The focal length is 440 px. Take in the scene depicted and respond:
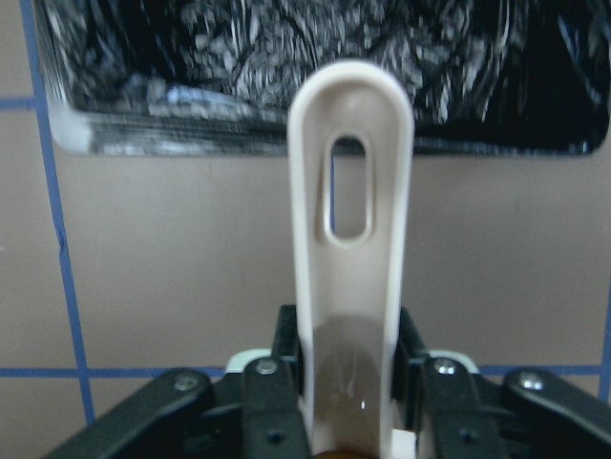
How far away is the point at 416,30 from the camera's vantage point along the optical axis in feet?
1.062

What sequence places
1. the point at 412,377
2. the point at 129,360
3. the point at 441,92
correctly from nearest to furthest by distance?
the point at 412,377, the point at 441,92, the point at 129,360

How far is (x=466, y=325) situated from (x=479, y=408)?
295 mm

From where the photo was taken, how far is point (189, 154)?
0.352 m

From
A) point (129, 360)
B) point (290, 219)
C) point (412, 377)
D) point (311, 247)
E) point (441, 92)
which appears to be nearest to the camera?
point (412, 377)

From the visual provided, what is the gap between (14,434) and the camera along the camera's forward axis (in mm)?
407

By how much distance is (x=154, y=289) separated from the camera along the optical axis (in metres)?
0.378

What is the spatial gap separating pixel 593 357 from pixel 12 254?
1.643 feet

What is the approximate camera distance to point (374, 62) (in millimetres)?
327

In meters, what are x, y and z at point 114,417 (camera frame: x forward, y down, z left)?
(0.088, 0.038, 0.039)

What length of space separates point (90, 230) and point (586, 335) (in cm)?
42.2

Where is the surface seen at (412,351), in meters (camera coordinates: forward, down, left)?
(0.122, 0.034, -0.029)

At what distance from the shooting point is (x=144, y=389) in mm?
96

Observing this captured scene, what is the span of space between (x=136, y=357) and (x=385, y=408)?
309mm

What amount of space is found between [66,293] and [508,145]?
0.386 metres

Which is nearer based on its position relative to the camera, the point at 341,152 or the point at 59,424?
the point at 341,152

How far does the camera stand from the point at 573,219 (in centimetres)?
34.6

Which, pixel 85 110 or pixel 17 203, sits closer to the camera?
pixel 85 110

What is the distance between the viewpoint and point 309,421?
14.8 centimetres

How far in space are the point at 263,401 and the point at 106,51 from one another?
33.2cm

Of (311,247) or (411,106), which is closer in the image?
(311,247)

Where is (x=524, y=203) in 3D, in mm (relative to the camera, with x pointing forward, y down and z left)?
(346, -20, -168)

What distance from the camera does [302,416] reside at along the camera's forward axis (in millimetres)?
88
